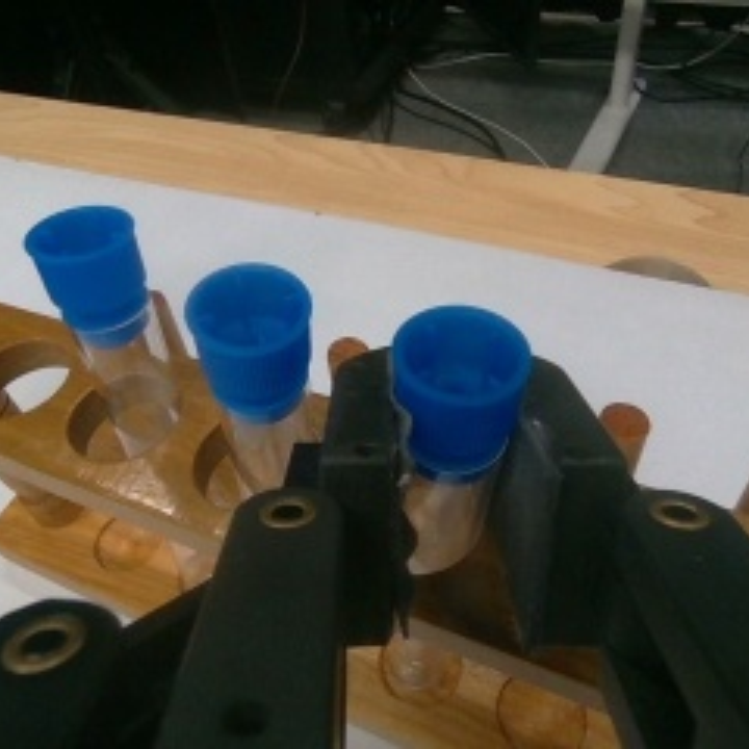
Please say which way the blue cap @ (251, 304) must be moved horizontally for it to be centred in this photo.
right
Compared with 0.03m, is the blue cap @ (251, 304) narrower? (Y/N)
Y
